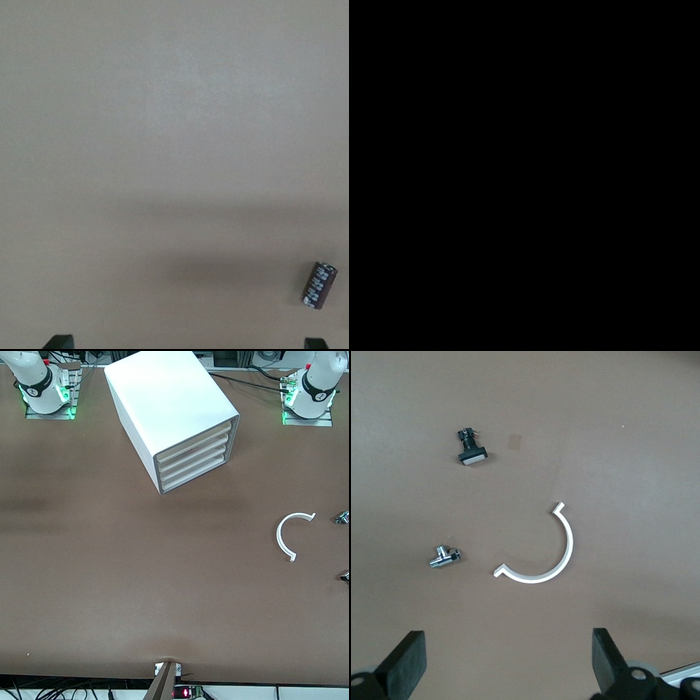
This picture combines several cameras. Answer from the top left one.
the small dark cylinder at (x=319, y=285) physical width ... 3cm
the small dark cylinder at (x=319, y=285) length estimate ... 6cm
